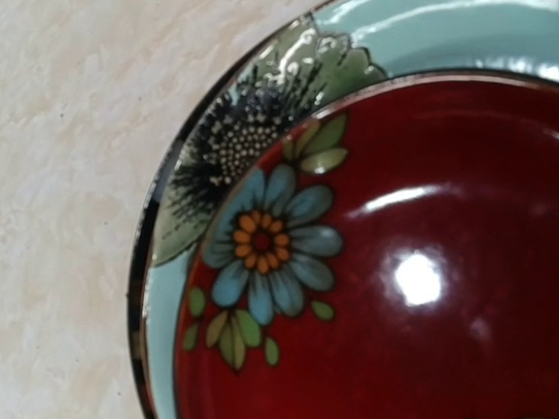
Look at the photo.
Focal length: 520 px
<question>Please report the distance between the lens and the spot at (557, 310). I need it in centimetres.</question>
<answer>Approx. 11.9 centimetres.</answer>
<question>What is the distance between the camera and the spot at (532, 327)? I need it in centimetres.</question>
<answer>Approx. 12.2 centimetres.</answer>
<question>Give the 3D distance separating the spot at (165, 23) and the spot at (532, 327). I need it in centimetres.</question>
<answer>Approx. 25.2 centimetres.</answer>
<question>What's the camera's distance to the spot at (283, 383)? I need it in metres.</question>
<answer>Approx. 0.154 metres.</answer>
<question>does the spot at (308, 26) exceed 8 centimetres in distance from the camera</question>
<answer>Yes.</answer>
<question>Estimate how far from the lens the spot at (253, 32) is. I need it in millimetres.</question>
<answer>Approx. 256 millimetres.</answer>
